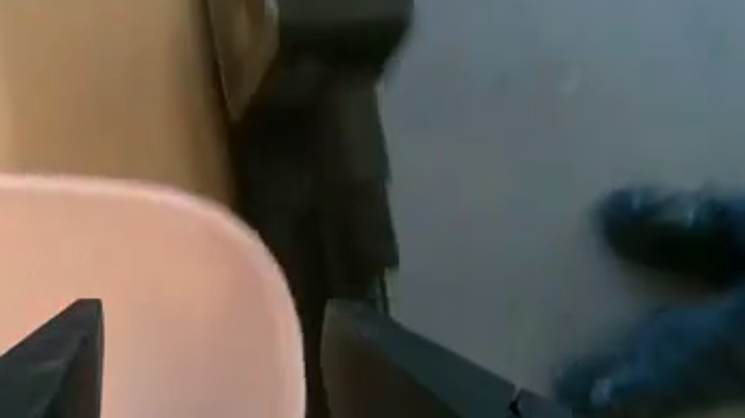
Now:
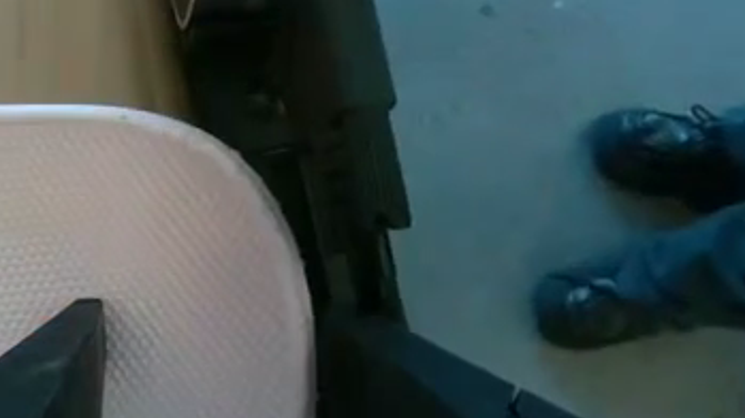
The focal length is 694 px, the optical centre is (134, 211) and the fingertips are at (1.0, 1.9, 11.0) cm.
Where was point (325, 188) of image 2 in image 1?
[333, 244]
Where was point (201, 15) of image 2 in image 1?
[244, 106]
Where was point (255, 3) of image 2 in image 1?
[286, 99]
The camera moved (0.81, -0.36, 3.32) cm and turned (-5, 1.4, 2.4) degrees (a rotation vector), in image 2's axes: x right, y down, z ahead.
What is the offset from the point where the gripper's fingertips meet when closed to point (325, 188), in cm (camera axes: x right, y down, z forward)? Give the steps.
In image 1: (333, 244)
Lens distortion: small, but the shift is too small to rely on once the turn is undone
Estimated depth ~ 11.0 cm
Right of the camera = (x - centre x) * depth / focal length = (325 - 134) * 11.0 / 694 = 3.0 cm
Down from the camera = (y - centre y) * depth / focal length = (188 - 211) * 11.0 / 694 = -0.4 cm
Offset = (right, down, depth) - fingertips = (3.0, -0.4, 11.0) - (1.0, 1.9, 11.0) = (2.0, -2.3, 0.0) cm
Between the fingers? no
